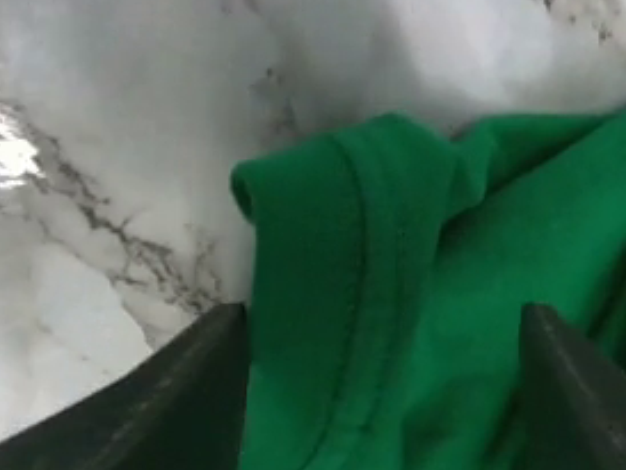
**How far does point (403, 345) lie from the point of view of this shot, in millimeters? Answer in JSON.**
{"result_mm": 161}

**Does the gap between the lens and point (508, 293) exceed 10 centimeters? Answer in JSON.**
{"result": true}

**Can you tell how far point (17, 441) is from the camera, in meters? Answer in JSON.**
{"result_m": 0.095}

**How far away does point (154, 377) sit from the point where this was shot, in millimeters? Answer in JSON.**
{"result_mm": 112}

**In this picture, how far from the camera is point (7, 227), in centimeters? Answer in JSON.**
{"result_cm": 17.5}

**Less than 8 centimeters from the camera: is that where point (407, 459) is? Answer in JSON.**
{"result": false}

